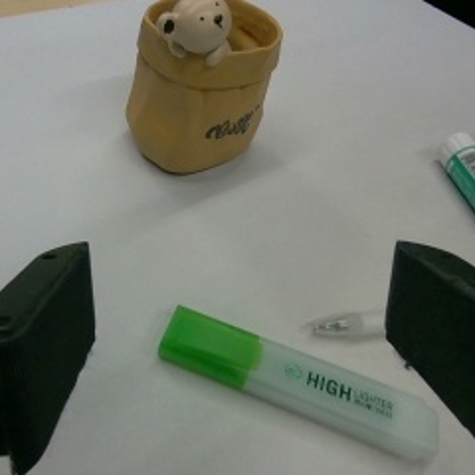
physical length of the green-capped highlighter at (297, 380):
0.12 m.
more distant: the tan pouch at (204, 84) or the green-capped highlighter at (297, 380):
The tan pouch.
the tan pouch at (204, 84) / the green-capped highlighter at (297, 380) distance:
0.15 m.
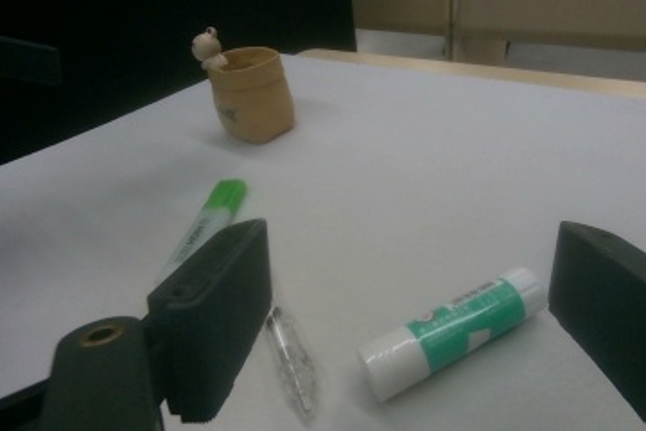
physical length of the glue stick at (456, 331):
0.10 m.
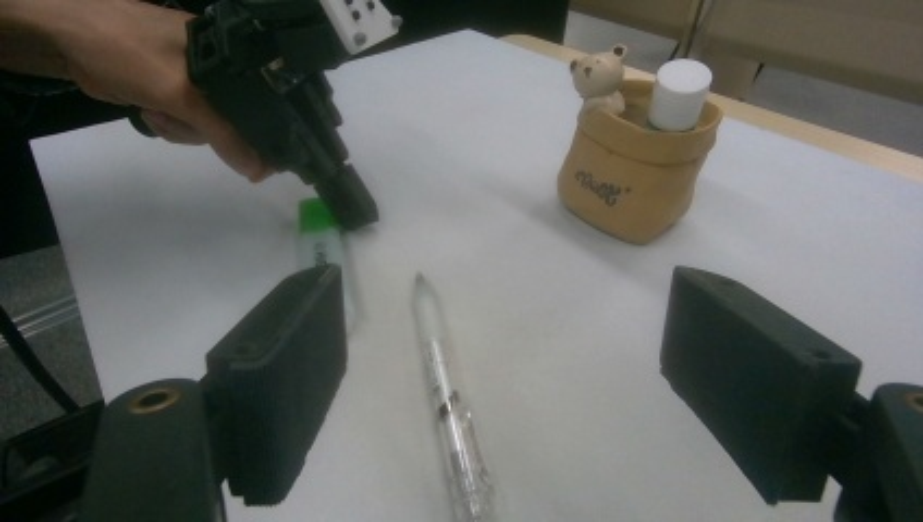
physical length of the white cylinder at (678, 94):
0.03 m.
